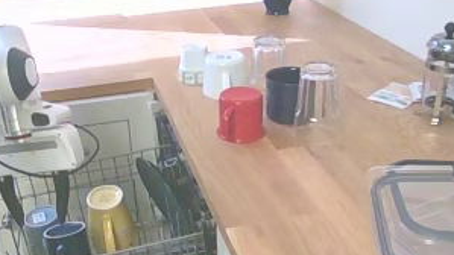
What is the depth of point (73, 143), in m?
1.009
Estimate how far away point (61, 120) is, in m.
1.002
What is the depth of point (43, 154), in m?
1.019
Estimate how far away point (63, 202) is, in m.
1.041
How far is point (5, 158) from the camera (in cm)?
104.3
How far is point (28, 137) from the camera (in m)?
1.016
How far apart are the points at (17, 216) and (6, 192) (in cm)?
4.8
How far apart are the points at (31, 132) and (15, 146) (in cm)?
4.3
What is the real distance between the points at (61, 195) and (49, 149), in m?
0.085
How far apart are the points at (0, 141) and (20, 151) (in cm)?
4.1
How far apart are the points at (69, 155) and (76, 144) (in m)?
0.024
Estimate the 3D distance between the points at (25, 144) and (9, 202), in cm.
11.8
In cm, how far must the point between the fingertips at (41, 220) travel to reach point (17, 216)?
4.4
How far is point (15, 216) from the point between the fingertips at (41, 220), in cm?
4.7
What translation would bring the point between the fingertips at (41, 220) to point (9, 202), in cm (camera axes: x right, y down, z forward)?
-5.7, -3.3, -0.1
